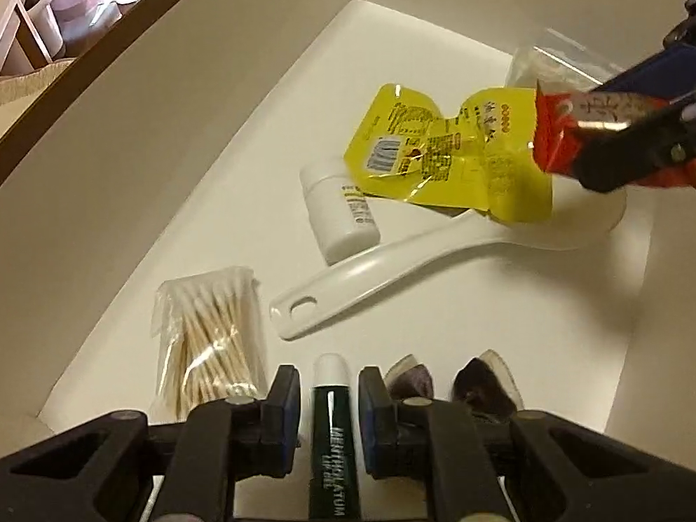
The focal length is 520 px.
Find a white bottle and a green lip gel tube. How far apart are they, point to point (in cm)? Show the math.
White bottle: pixel (340, 211), depth ~ 23.5 cm
Green lip gel tube: pixel (333, 436), depth ~ 19.7 cm
Difference in the image plane ~ 9.1 cm
Depth difference = 23.5 - 19.7 = 3.8 cm
Straight-line distance = sqrt(difference in the image plane**2 + depth difference**2) = sqrt(9.1**2 + 3.8**2) = 9.9 cm
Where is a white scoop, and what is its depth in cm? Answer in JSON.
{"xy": [379, 268], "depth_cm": 23.1}
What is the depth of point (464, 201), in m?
0.253
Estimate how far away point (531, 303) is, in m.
0.239
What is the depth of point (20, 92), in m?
0.684
